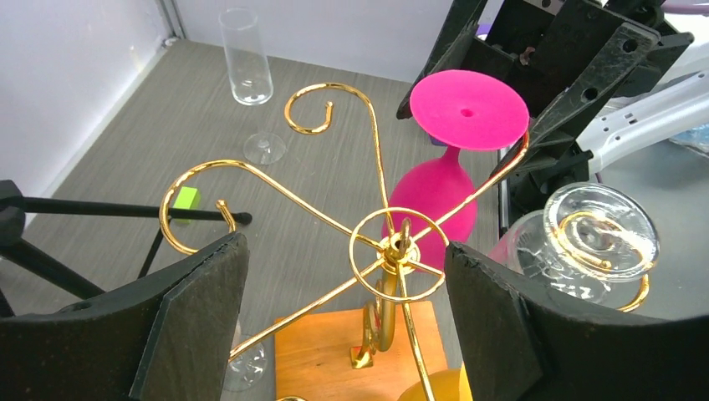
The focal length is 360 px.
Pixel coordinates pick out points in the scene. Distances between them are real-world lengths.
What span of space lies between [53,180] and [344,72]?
55.7cm

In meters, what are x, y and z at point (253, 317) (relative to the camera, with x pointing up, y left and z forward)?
(-0.156, 0.136, 0.486)

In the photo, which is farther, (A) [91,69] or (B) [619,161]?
(B) [619,161]

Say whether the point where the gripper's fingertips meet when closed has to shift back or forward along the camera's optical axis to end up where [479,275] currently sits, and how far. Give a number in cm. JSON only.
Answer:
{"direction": "back", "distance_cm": 4.3}

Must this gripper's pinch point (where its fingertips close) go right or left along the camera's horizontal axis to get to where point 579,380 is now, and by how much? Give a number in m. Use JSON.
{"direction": "right", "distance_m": 0.043}

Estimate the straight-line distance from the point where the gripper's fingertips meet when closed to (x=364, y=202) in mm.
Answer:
448

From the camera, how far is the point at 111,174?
1.936ft

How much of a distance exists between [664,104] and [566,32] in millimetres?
321

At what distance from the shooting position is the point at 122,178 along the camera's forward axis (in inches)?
23.14

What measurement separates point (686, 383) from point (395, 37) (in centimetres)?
78.4

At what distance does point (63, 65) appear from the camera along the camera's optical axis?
570 millimetres

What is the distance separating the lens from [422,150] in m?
0.666

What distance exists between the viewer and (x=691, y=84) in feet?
1.440

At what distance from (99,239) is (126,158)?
0.153 meters

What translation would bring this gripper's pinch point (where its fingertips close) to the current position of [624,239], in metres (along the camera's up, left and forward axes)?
(-0.001, -0.141, 0.034)

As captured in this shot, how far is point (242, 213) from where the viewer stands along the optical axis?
543 millimetres

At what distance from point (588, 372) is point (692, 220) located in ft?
2.592

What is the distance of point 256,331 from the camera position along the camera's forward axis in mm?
476

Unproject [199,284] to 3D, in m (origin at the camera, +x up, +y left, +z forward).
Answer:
(-0.023, 0.043, 0.099)

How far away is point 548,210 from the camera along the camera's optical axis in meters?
0.191

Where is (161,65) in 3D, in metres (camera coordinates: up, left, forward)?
(0.281, 0.398, 0.741)

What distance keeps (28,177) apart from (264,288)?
15.89 inches

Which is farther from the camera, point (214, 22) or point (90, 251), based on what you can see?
point (214, 22)

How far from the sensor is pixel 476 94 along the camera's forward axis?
0.791 ft

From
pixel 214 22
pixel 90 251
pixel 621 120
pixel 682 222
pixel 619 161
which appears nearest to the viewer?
pixel 621 120

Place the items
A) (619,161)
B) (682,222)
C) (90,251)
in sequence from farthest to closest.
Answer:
(619,161), (682,222), (90,251)

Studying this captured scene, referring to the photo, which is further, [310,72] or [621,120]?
[310,72]
